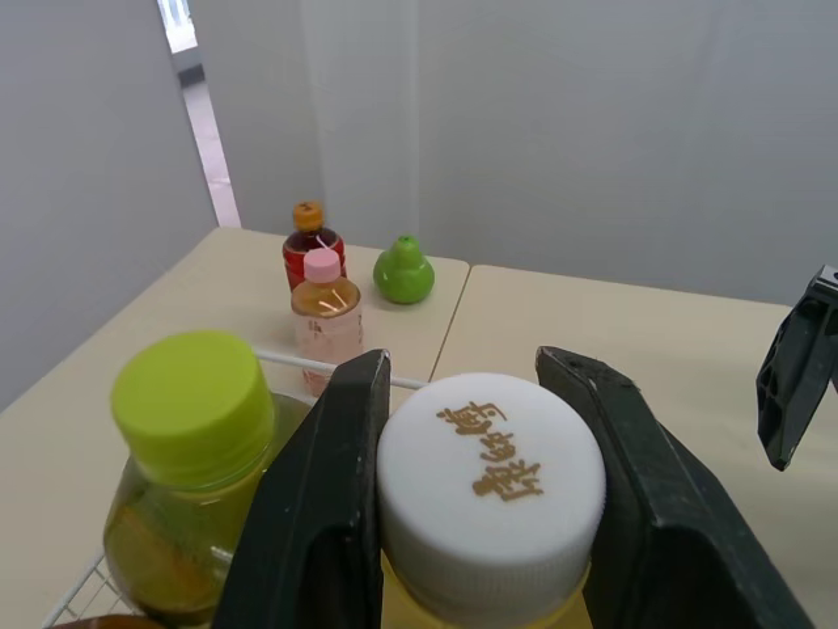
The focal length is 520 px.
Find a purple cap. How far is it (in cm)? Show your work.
Pixel: (321, 262)
Edges: (304, 265), (339, 265)
Size in pixels = 339 - 304 = 35 px
Real size ~ 2.9 cm
Distance from the camera = focal length * real size / size in pixels = 520 * 2.9 / 35 = 43.1 cm
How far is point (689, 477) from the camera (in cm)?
6.1
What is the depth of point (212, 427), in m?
0.09
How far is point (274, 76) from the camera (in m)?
0.75
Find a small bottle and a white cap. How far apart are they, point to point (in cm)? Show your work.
Small bottle: pixel (327, 300), depth ~ 43.2 cm
White cap: pixel (492, 472), depth ~ 6.8 cm
Gap across the image ~ 9.4 cm
Depth gap = 43.2 - 6.8 = 36.4 cm
Distance = sqrt(gap across the image**2 + depth gap**2) = sqrt(9.4**2 + 36.4**2) = 37.6 cm
